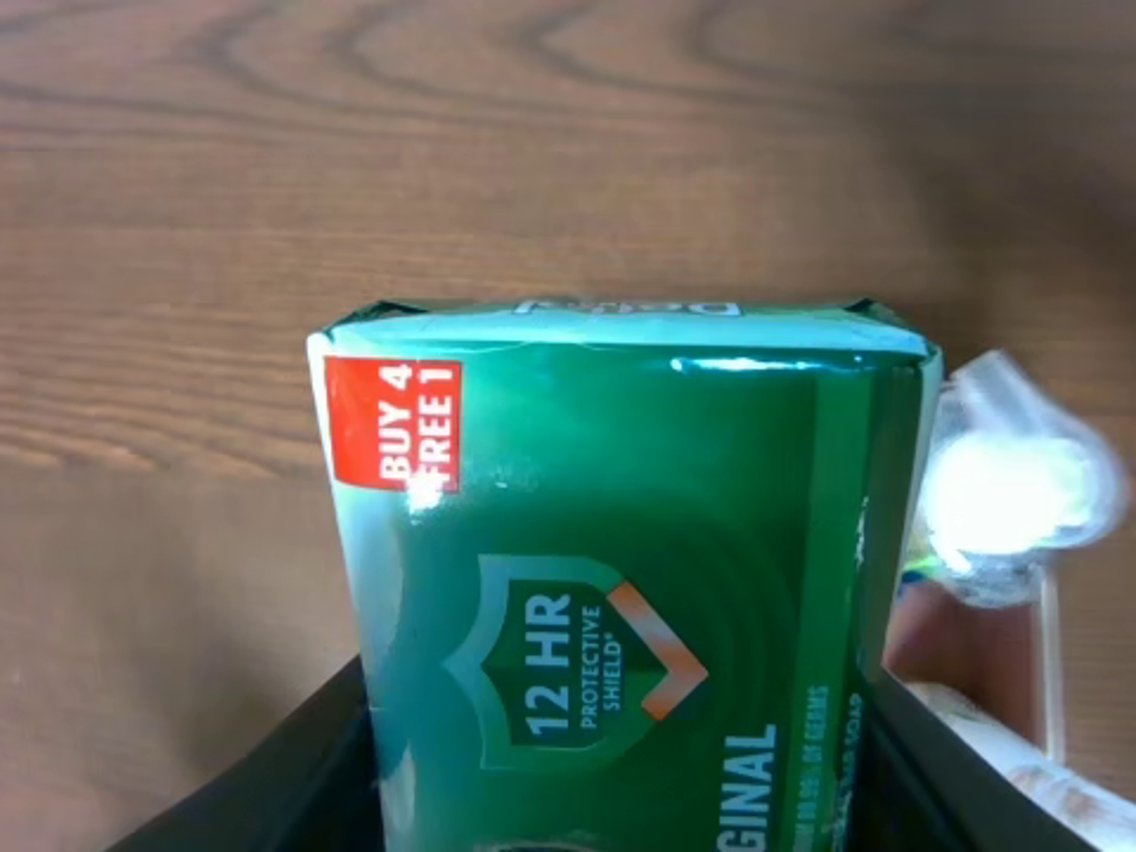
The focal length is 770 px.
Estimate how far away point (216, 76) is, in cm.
44.5
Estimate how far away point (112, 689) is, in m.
0.420
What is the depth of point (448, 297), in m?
0.411
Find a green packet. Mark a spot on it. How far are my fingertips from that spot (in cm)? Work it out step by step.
Where the fingertips would meet: pixel (615, 704), depth ≈ 9.5 cm
Green packet: pixel (621, 465), depth ≈ 6.3 cm
Ahead = object depth − fingertip depth = 6.3 − 9.5 = -3.2 cm
Right of the fingertips ≈ 0.1 cm
Down from the fingertips ≈ -3.1 cm
Total distance = √(ahead² + right² + down²) = √((-3.2)² + 0.1² + (-3.1)²) = 4.5 cm
